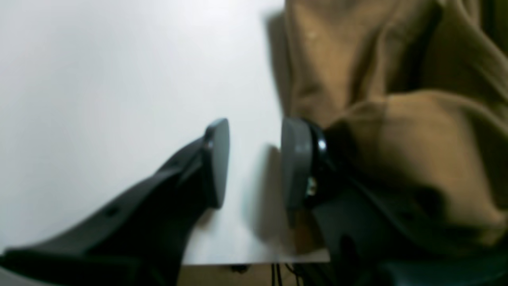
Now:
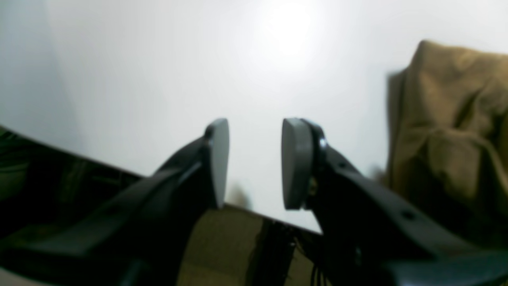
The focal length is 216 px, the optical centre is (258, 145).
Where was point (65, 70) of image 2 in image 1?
out of view
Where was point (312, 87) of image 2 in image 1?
[144, 55]
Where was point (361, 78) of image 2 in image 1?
[223, 30]
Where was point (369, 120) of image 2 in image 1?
[248, 93]
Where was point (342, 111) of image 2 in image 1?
[203, 85]
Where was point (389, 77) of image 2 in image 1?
[266, 19]
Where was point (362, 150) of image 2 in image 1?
[245, 138]
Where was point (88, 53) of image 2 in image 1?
out of view
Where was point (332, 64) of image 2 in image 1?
[171, 13]
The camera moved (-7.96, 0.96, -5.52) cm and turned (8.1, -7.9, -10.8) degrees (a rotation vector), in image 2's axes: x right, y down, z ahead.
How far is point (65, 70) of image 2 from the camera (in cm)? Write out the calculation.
Same point in image 1: out of view, so can't triangulate
Depth ≈ 16.1 cm
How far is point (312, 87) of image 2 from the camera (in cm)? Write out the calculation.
Same point in image 1: (144, 55)
Lens distortion: small
With the camera's turn undone = (144, 55) rotated by (-8.1, 7.9, 10.8) degrees = (198, 78)
Disparity in x = 198 - 312 = -114 px
Pixels from centre = 198 - 258 = -60 px
Depth = (focal length * move right - pixels from centre * move ahead) / disparity = (216 * (-7.96) - (-60) * (-5.52)) / (-114) = (-1719.36 - 331.2) / (-114) = -2050.56 / (-114) = 18.0 cm
